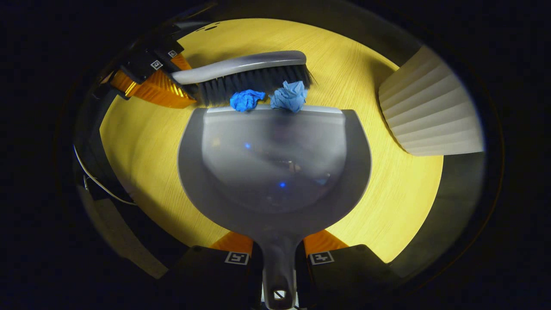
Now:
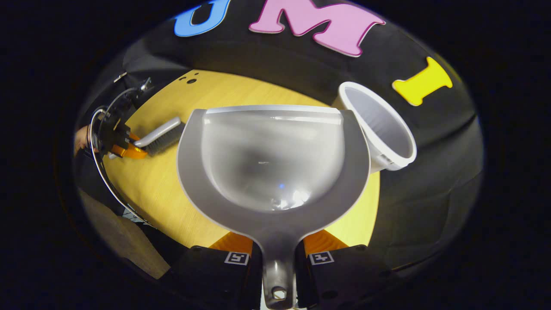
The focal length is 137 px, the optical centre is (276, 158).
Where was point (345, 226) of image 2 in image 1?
hidden
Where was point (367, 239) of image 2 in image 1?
hidden
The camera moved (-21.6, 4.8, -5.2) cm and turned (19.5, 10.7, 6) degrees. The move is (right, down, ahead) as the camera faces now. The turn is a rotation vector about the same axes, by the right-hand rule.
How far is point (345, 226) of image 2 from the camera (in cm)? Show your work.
Same point in image 1: hidden, so can't triangulate
Depth ≈ 31.3 cm
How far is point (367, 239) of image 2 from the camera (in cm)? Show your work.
Same point in image 1: hidden, so can't triangulate
Depth ≈ 29.7 cm
